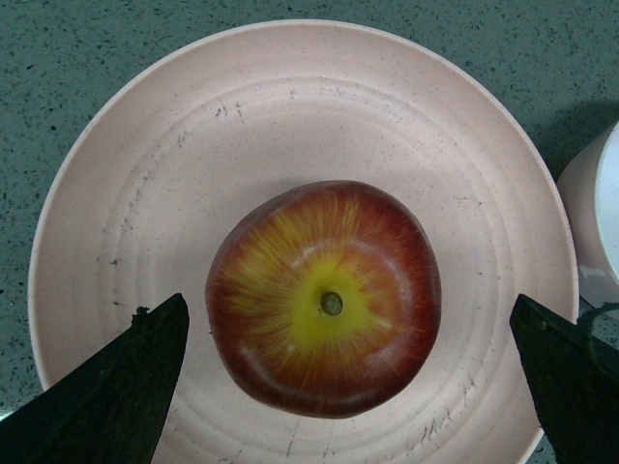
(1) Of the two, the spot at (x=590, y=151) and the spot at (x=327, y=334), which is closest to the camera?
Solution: The spot at (x=327, y=334)
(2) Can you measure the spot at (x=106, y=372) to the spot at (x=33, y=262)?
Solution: 10.3cm
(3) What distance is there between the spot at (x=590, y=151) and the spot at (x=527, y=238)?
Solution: 4.7cm
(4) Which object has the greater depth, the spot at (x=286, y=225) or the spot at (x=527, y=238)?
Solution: The spot at (x=527, y=238)
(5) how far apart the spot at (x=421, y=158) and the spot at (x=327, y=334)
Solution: 11.7cm
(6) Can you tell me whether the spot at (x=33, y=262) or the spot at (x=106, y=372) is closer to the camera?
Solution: The spot at (x=106, y=372)
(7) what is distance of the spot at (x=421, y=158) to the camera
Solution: 19.0cm
